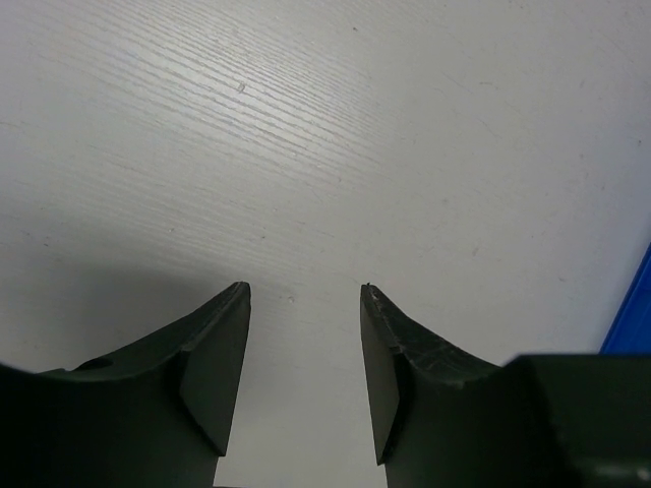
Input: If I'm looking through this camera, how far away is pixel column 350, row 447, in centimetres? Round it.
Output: about 29 centimetres
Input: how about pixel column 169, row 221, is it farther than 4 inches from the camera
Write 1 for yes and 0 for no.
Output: 1
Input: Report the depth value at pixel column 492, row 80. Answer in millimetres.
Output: about 268 millimetres
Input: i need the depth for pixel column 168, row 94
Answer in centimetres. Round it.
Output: about 20 centimetres
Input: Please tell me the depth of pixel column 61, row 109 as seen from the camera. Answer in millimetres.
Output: about 184 millimetres
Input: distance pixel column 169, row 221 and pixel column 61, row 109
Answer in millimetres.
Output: about 71 millimetres
